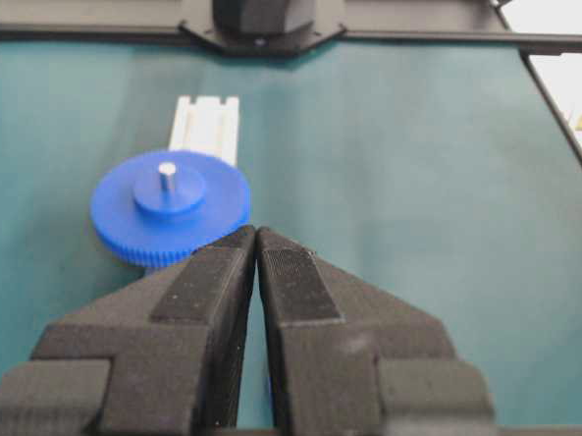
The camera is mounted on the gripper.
Q: What is the Euclidean distance between the spot at pixel (392, 54) and the spot at pixel (273, 117)?
1) 20.0 cm 2) 34.0 cm
A: 1)
Q: How far from the camera would you say the spot at pixel (490, 5) is?
1) 155.0 cm 2) 295.0 cm 3) 81.4 cm 4) 42.8 cm
A: 3)
Q: How much more remote from the camera is the spot at pixel (273, 117) than the spot at pixel (580, 262)?
1) 1.7 cm 2) 3.5 cm 3) 6.9 cm 4) 13.8 cm
A: 4)
Q: When you look at this photo, can you tell me which of the two, the spot at pixel (392, 54) or the spot at pixel (82, 143), is positioned farther away from the camera that took it?
1) the spot at pixel (82, 143) 2) the spot at pixel (392, 54)
A: 2)
Q: is the spot at pixel (471, 230) closer than 30 cm to the camera
1) Yes 2) No
A: 2)
